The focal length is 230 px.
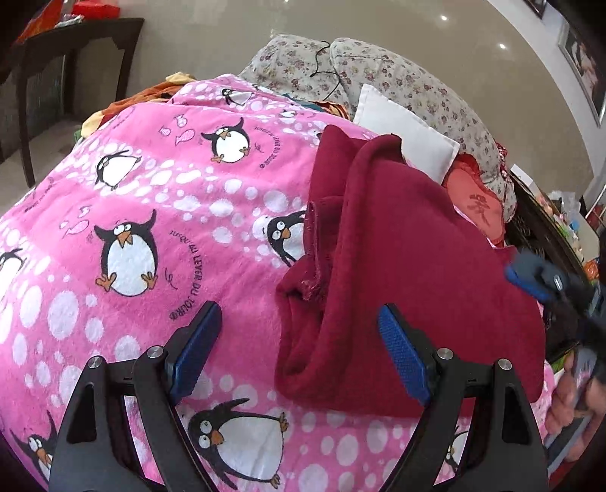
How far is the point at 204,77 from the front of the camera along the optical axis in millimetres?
907

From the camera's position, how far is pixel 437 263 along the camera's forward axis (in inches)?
5.86

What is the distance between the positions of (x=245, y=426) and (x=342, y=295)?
8.5 centimetres

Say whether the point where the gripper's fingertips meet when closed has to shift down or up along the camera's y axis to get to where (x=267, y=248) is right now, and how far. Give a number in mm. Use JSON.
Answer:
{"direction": "up", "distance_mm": 34}

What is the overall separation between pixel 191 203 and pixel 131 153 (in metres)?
0.11

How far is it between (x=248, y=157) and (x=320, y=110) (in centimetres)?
45.6

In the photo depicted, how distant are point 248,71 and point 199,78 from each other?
499mm

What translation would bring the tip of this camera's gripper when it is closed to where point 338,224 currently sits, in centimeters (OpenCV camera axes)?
(2.4, -4.9, 1.5)

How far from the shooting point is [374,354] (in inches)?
4.47

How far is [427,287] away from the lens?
0.14m

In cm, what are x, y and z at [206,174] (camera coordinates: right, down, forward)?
(-7.3, -5.6, 16.7)

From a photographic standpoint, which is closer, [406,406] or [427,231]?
[406,406]

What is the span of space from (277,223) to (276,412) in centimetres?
12.3

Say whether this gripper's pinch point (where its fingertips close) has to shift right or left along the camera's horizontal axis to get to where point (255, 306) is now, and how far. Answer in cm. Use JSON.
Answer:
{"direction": "left", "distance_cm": 2.5}

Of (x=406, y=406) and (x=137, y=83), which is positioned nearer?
(x=406, y=406)

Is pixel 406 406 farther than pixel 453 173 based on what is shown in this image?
No

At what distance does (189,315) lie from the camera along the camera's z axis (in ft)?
0.34

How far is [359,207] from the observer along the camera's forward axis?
14.5cm

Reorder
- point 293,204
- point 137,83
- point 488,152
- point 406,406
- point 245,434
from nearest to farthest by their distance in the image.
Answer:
1. point 245,434
2. point 406,406
3. point 293,204
4. point 488,152
5. point 137,83

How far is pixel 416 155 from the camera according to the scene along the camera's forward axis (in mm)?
623

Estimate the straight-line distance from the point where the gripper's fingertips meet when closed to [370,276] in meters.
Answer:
0.04

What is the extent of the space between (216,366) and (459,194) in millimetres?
899

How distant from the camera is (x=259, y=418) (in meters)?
0.09

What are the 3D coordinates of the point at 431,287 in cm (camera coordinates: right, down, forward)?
(9.0, 2.8, 13.9)

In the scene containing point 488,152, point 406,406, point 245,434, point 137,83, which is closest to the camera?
point 245,434

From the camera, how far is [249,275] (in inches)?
5.39

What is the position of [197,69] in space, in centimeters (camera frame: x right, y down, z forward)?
(-53.2, -93.1, 87.3)
